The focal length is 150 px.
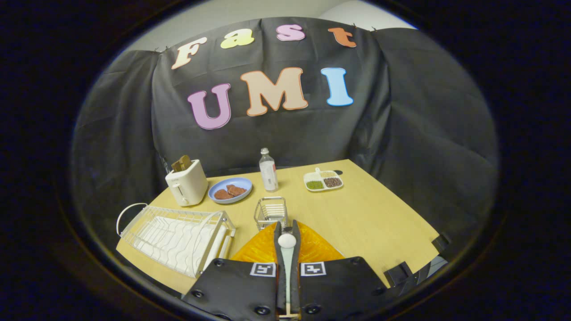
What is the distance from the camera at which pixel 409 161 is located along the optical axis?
712mm

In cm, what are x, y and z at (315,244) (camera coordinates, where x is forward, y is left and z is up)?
(9.5, -2.1, -6.9)

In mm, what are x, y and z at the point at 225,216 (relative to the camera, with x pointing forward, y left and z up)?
(358, 174, -160)

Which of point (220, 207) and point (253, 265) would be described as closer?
point (253, 265)

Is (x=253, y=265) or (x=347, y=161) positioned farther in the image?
(x=347, y=161)

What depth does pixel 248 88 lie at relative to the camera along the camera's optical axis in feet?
2.405

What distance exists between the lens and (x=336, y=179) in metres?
0.606

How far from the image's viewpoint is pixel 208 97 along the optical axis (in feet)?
2.386

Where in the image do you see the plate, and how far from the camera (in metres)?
(231, 191), 0.610 metres

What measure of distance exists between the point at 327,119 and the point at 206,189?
0.827 meters

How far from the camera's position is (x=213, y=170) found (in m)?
0.924

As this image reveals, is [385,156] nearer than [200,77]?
No

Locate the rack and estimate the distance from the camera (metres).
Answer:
(176, 238), 0.327 metres

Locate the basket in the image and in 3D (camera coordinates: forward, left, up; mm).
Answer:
[271, 211], at (446, 55, -166)

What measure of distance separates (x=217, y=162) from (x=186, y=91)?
2.103 feet

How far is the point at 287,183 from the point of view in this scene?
2.156 feet

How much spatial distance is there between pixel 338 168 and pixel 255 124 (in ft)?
1.836

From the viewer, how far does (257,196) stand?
1.943 feet

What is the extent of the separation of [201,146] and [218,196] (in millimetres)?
489

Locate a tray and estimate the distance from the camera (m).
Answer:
(323,180), 0.624 m

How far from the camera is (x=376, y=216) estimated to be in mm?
384
